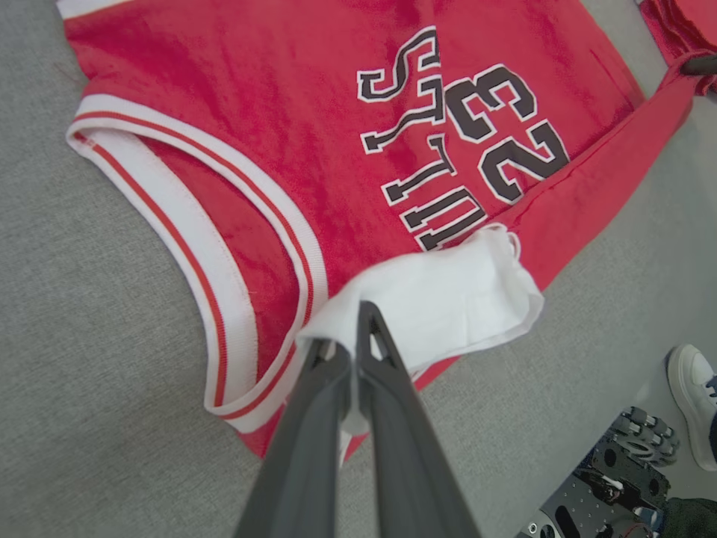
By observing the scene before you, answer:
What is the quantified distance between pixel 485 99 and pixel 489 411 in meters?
0.20

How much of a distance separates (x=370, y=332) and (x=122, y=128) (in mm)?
150

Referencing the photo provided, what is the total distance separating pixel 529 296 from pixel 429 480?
0.344 feet

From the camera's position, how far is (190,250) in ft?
0.54

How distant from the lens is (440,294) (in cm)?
13.0

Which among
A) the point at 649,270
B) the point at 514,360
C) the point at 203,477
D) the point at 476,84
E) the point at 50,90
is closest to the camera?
the point at 203,477

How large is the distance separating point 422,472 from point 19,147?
21.0 centimetres

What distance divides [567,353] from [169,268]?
248 millimetres

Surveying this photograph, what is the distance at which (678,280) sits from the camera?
312 mm

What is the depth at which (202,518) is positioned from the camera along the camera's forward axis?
5.79 inches

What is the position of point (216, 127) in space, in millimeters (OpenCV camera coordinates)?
(-69, -69, 181)

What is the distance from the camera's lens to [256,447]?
0.515 ft

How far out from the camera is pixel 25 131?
6.38 inches

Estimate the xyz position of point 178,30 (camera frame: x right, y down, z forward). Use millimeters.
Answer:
(-87, -116, 179)

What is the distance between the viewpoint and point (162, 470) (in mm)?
145

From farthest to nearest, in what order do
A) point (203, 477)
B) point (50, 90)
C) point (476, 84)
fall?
point (476, 84), point (50, 90), point (203, 477)

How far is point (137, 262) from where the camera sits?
161mm

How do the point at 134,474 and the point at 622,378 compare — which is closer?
the point at 134,474

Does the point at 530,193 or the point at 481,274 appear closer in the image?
the point at 481,274

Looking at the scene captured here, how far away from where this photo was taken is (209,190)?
0.17 metres

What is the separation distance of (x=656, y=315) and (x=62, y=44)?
0.44 meters

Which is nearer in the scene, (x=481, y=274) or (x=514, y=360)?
(x=481, y=274)

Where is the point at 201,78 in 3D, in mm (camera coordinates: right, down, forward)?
(-77, -93, 182)
